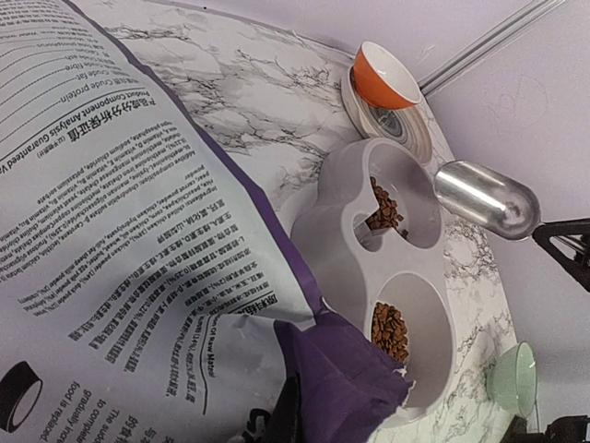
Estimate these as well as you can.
Operator: Please estimate how far the surface at (501, 41) lies from the surface at (357, 65). Measure in cm. A rough figure will do. Just the number.
Robot: 43
Operator: The surface at (357, 65) further away than the surface at (501, 41)? Answer yes or no.
Robot: no
Operator: What is the direct line distance between the surface at (541, 202) and the surface at (418, 155), in cm? A rough figure will do. Just the number.
Robot: 31
Operator: From where this photo was taken, how far away is the surface at (418, 155), in cm? A rough figure will do. Just the number.
Robot: 45
Operator: Measured from the camera, is the surface at (388, 155) farther than the surface at (211, 92)? Answer yes or no.
Robot: yes
Operator: Check whether the distance from the camera to the surface at (541, 202) exceeds 20 centimeters. Answer yes or no.
Robot: yes
Operator: Measure the surface at (211, 92) to the surface at (388, 155), straight line. Measure in cm. A rough figure will do. Just the number.
Robot: 21
